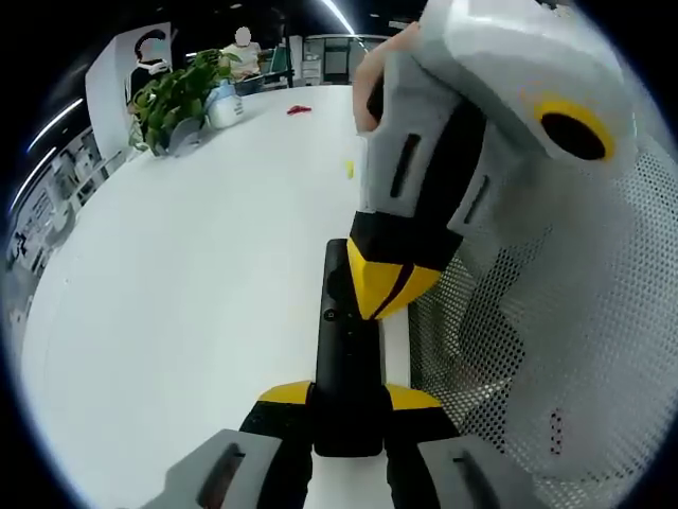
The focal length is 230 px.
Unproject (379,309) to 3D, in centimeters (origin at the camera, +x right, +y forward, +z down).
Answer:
(1.8, 13.4, 2.2)

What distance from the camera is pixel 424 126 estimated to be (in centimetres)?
6.8

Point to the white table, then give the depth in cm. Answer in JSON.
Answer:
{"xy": [191, 297], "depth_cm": 16.1}

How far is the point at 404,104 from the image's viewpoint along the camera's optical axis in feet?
0.201

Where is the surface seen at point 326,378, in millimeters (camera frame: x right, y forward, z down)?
(-13, 111, 57)

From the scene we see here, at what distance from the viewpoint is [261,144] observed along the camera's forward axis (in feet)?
1.159

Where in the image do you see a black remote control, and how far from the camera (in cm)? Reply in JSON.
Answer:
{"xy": [341, 366], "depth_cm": 11.5}

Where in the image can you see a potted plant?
(175, 95)

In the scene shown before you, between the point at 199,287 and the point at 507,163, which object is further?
the point at 199,287

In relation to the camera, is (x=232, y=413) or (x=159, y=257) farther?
(x=159, y=257)

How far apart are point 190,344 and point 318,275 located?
0.122 meters

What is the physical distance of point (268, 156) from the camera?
0.317m

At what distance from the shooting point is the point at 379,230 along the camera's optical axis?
3.67 inches

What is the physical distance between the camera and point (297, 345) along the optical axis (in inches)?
5.71

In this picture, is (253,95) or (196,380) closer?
(196,380)

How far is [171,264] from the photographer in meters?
0.181

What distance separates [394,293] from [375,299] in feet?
0.037

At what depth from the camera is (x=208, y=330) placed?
0.145 metres

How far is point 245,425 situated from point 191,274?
17.1 cm

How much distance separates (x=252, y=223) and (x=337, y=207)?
0.092 meters
